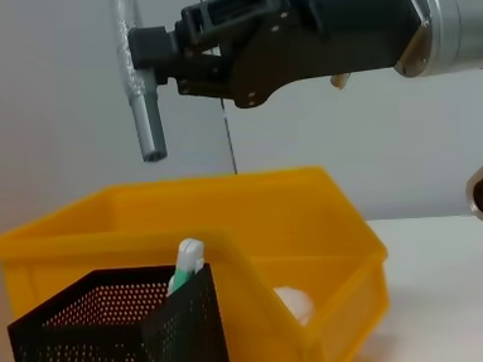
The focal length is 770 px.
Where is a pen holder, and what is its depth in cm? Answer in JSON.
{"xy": [112, 329], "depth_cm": 32.6}
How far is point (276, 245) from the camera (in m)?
0.537
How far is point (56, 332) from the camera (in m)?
0.339
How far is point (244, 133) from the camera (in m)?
0.888
